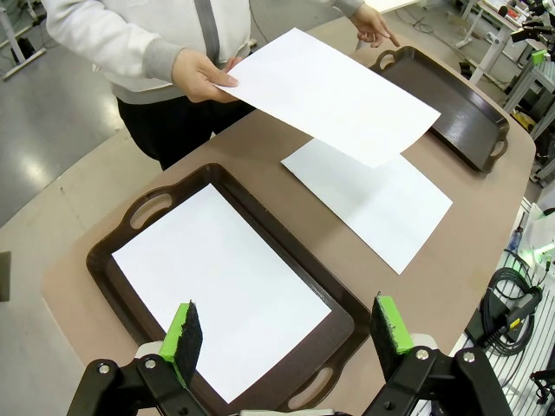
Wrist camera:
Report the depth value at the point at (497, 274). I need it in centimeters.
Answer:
66.3 cm.
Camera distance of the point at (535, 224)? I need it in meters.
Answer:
0.707 m.
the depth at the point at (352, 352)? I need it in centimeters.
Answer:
42.0 cm.
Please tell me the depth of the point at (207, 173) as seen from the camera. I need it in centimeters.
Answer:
53.7 cm.
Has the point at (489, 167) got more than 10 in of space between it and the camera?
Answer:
Yes.
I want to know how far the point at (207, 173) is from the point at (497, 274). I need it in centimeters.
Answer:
74.1 cm.
